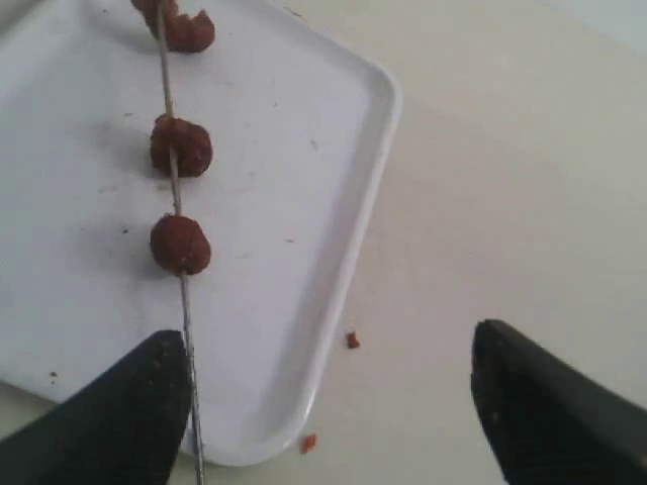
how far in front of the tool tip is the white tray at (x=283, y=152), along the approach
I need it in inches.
6.6 inches in the pointing direction.
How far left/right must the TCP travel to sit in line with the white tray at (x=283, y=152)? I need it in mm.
Roughly 21 millimetres to the left for the white tray at (x=283, y=152).
